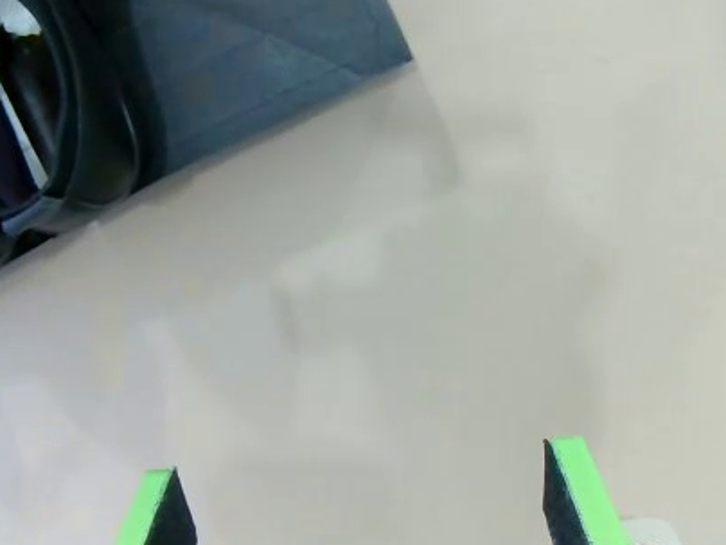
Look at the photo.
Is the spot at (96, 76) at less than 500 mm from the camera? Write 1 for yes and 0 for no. 1
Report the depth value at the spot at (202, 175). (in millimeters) Around 382 mm
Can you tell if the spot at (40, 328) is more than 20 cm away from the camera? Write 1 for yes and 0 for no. 1
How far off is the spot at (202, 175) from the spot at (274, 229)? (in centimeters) Around 5.5 cm
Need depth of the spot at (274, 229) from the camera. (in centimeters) Around 38.1 cm
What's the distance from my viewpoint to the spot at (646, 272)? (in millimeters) Around 357 mm
